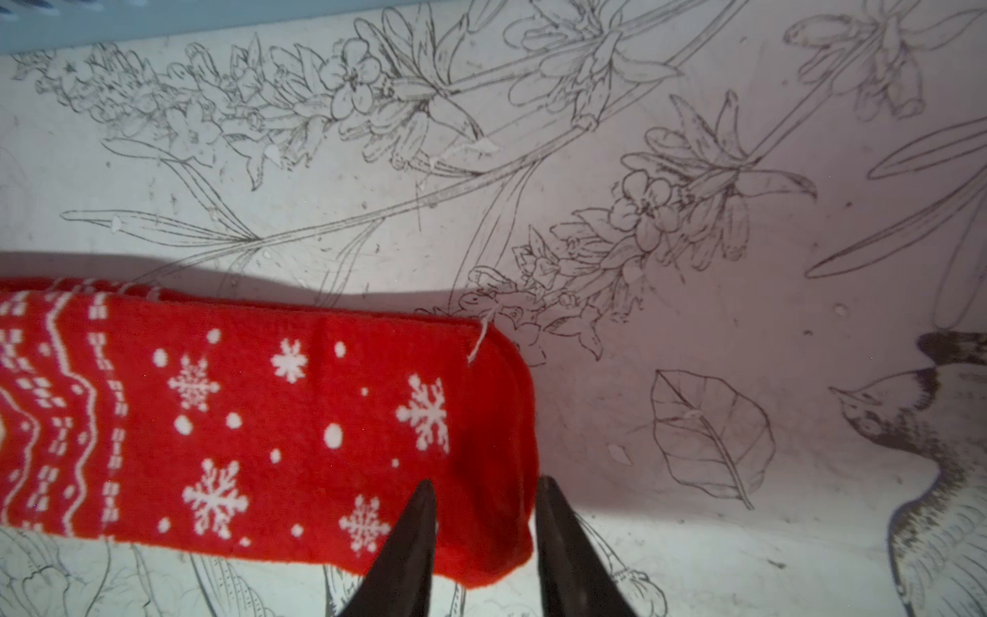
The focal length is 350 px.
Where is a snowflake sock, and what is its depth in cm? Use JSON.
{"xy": [234, 429], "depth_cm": 11.1}
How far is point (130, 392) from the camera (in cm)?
11.3
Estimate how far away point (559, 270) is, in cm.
11.1
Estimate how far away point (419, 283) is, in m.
0.12
